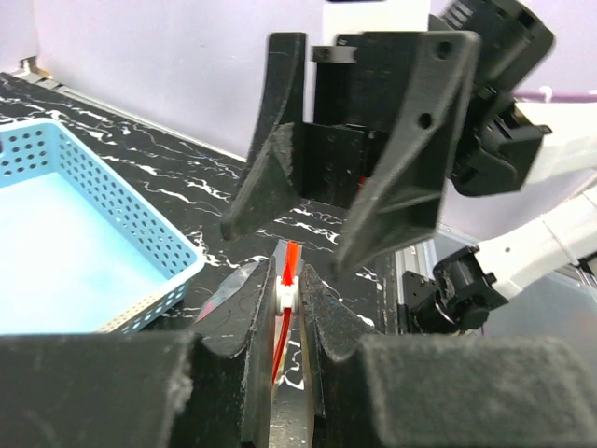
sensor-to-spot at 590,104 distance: 0.302 metres
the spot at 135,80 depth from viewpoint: 0.672 metres
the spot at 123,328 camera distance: 0.332 metres
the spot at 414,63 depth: 0.184 metres
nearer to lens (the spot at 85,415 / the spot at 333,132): The spot at 85,415
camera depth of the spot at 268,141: 0.198 metres
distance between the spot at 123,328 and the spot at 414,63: 0.315 metres
